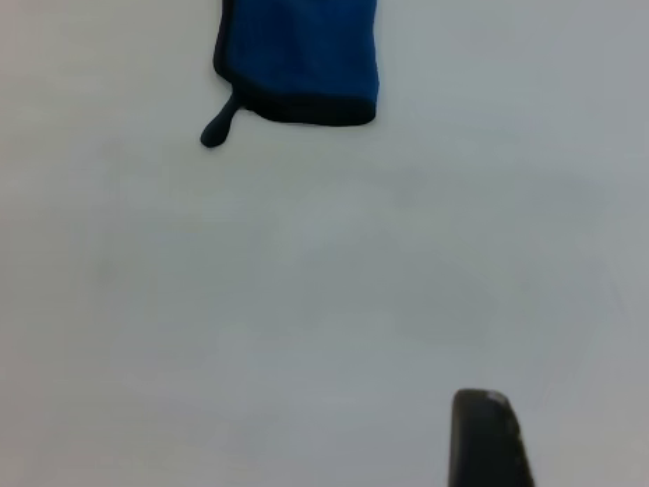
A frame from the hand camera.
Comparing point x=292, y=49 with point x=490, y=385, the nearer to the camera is point x=490, y=385.
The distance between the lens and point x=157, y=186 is 21.4 inches.
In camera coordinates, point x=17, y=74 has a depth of 22.9 inches.
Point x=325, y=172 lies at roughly 21.5 inches from the camera.
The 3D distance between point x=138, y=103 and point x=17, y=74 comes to 3.5 inches.
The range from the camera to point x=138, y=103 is 22.5 inches.
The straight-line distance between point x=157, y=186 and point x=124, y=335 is 4.0 inches.
